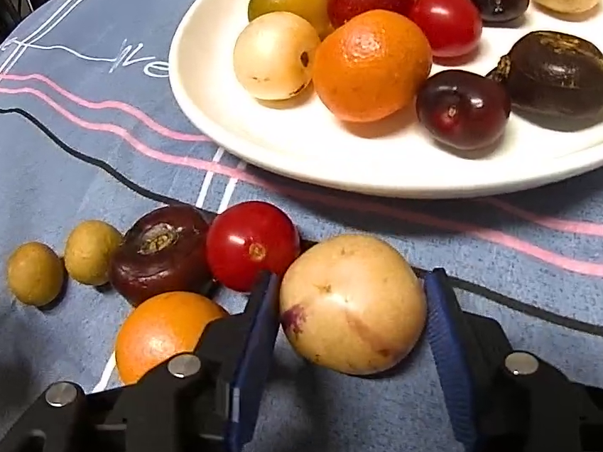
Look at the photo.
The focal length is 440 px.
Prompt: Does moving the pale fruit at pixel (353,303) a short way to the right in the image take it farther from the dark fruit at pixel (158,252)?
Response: Yes

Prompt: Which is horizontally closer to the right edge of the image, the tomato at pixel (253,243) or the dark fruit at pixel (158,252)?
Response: The tomato

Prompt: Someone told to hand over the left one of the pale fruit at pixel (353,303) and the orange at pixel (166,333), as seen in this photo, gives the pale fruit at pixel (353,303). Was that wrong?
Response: Yes

